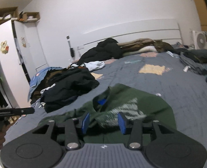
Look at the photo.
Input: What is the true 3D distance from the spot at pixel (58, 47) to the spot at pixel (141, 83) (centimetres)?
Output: Somewhere around 202.9 cm.
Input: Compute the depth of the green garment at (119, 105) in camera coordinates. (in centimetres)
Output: The camera is 35.2 cm from the green garment at (119, 105).
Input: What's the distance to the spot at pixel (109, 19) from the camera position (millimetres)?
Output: The camera is 1563 mm from the spot at pixel (109, 19).
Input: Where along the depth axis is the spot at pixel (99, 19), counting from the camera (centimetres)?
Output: Its depth is about 160.4 cm.
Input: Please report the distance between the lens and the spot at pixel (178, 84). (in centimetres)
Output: Close to 45.6 cm.
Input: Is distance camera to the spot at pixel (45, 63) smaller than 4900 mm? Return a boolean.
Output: True
